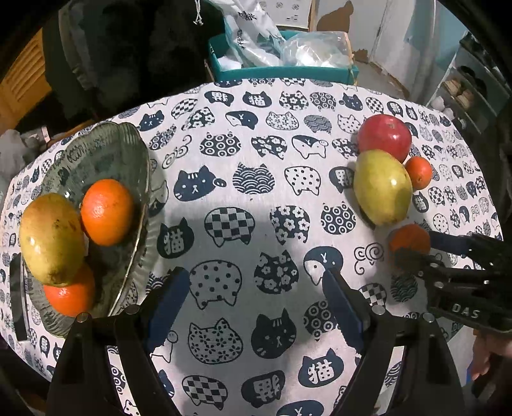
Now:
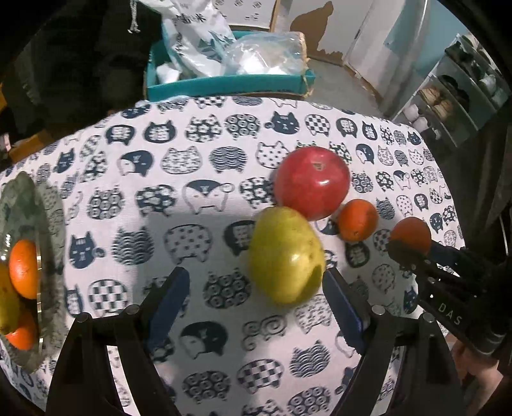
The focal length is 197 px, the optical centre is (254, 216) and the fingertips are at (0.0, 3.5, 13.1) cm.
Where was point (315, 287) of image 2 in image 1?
[406, 213]
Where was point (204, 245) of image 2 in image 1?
[315, 182]
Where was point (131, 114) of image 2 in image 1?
[224, 85]
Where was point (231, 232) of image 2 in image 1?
[334, 174]
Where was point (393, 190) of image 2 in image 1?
[435, 160]
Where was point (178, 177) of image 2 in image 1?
[284, 132]
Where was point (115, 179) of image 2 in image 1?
[226, 128]
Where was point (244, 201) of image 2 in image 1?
[339, 153]
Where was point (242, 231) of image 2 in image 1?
[341, 174]
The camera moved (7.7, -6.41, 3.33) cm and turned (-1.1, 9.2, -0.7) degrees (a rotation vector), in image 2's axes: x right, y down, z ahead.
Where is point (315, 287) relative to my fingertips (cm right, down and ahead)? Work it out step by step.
In image 1: (406, 213)
Lens distortion: too large to triangulate
Depth: about 12.9 cm
Right of the camera: about 4.3 cm
Down from the camera: about 5.1 cm
From the fingertips = (right, down, depth) - fingertips = (4.3, 5.1, 12.9) - (0.0, 3.5, 13.1) = (4.3, 1.6, -0.2) cm
Between the fingers? maybe
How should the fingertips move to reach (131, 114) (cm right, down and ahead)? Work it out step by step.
In image 1: (224, 85)
Lens distortion: too large to triangulate
Depth: about 18.5 cm
Right of the camera: about -15.3 cm
Down from the camera: about -12.6 cm
From the fingertips = (right, down, depth) - fingertips = (-15.3, -12.6, 18.5) - (0.0, 3.5, 13.1) = (-15.3, -16.1, 5.4) cm
Between the fingers? no
